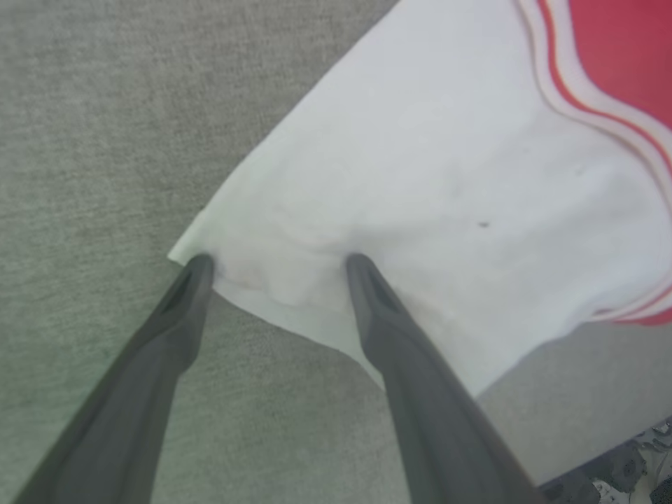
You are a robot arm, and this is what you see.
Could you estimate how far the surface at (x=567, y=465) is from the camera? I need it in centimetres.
16.4
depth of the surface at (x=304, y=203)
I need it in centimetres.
10.0
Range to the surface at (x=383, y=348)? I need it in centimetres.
8.1
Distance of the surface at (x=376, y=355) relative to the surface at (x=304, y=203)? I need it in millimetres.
46
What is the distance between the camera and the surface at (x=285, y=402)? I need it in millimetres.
110
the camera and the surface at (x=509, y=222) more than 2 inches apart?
yes
